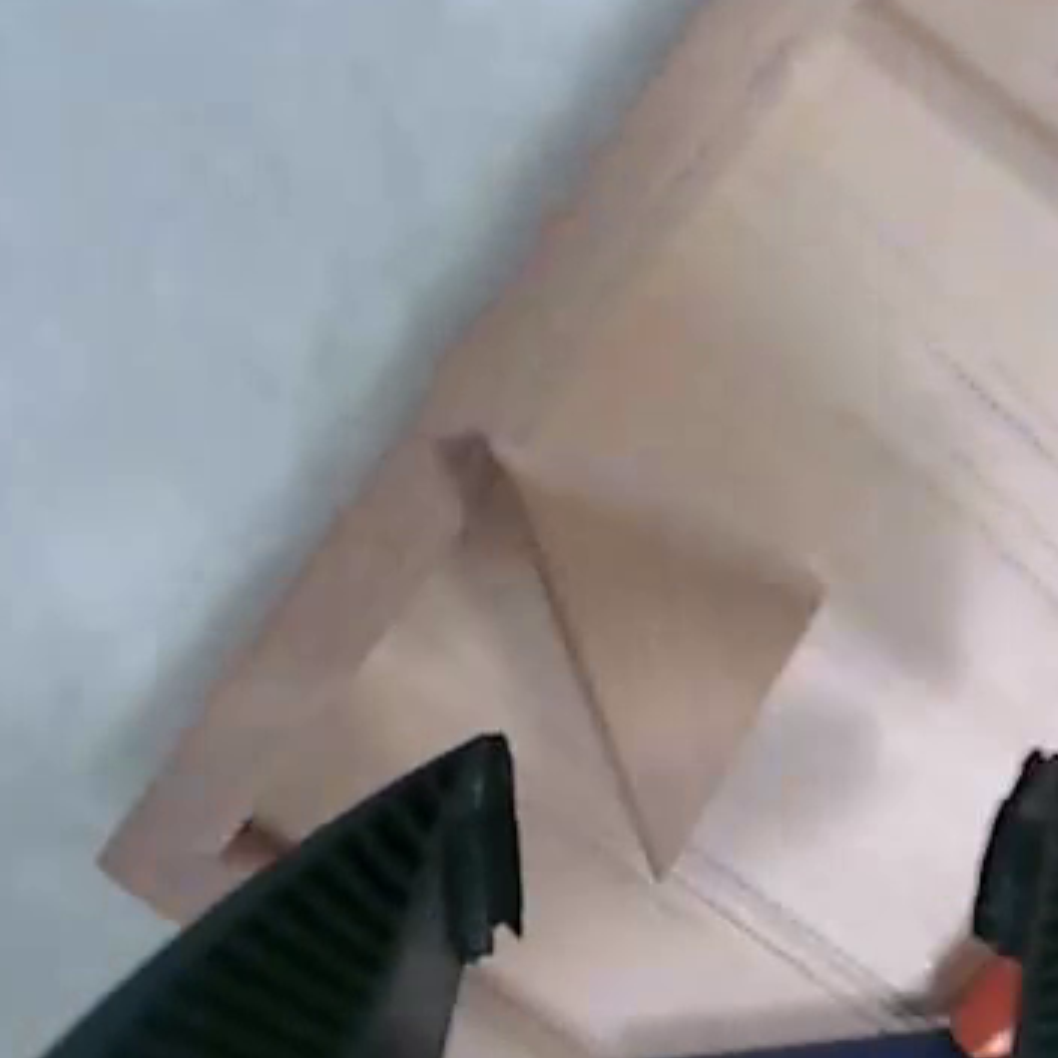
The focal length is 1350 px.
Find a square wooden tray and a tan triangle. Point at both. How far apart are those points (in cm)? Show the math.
Square wooden tray: at (939, 410), depth ≈ 13.0 cm
Tan triangle: at (686, 626), depth ≈ 13.5 cm
Offset across the image ≈ 3.2 cm
Depth offset = 13.5 - 13.0 = 0.5 cm
Distance = sqrt(offset across the image^2 + depth offset^2) = sqrt(3.2^2 + 0.5^2) = 3.2 cm
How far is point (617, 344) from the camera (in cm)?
12.8
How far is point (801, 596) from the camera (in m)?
0.13
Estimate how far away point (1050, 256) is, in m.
0.13
